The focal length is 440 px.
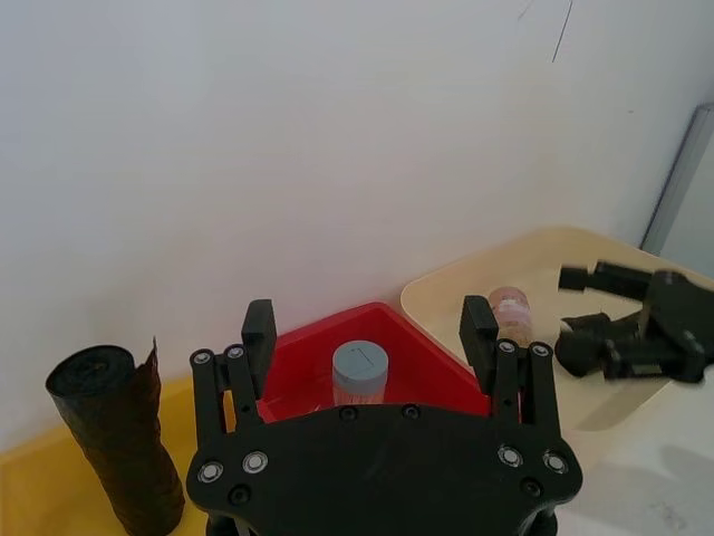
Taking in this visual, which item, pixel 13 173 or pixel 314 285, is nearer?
pixel 13 173

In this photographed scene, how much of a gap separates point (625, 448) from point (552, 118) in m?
0.38

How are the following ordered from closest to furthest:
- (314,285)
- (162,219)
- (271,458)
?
(271,458) < (162,219) < (314,285)

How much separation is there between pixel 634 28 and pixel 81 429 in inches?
28.00

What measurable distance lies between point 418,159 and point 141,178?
26.2 centimetres

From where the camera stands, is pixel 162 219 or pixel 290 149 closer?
pixel 162 219

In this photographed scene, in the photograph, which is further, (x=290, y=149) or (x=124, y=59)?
(x=290, y=149)

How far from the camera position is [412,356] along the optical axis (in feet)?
1.49

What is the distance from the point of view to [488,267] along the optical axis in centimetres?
58.9

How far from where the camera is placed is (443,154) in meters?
0.47

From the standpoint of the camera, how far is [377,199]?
0.45 m

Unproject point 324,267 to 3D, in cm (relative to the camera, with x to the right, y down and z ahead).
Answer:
(-3.4, -0.6, 44.6)

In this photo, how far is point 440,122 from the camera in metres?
0.44

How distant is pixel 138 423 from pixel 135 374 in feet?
0.12

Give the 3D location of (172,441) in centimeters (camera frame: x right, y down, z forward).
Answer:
(-16.8, 15.3, 39.7)

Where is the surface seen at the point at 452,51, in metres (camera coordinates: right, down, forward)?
(0.089, -0.208, 0.412)

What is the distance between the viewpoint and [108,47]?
0.27 m

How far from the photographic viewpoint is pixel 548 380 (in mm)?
135

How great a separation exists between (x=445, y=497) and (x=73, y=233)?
0.31 m

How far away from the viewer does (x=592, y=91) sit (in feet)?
1.83

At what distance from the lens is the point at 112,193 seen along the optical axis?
30.8cm

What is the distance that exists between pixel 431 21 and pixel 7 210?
1.173 ft

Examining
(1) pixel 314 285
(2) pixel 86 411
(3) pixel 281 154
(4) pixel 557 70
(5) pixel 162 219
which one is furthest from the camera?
(4) pixel 557 70
